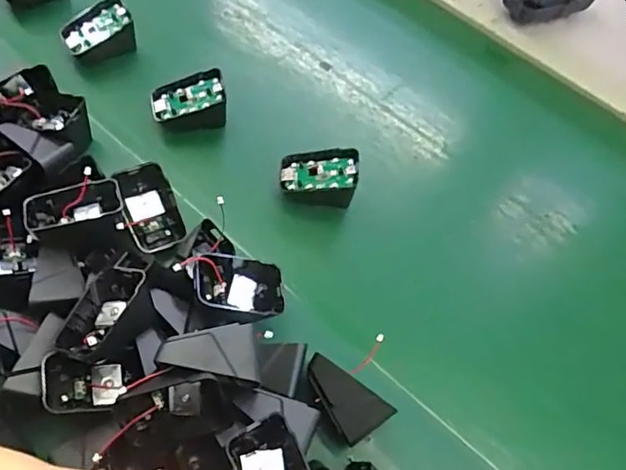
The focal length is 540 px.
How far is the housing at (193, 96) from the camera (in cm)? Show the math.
Endpoints: (151, 100), (227, 100)
Physical span: about 7.2 cm
Apparent span = 227 - 151 = 76 px
Distance from the camera = focal length * physical span / apparent span = 540 * 7.2 / 76 = 51.2 cm
